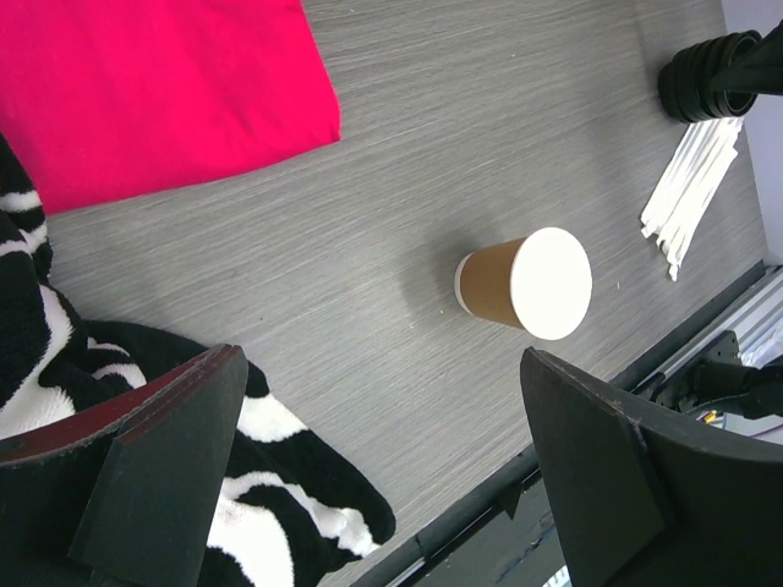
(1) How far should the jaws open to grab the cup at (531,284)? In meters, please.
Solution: I'd put it at 0.107 meters.
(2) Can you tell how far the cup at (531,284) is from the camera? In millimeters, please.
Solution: Around 364 millimeters.
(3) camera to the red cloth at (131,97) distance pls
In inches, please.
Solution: Somewhere near 11.6 inches.
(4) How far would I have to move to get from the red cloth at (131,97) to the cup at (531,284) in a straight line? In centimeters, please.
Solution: Roughly 29.9 centimeters in a straight line.
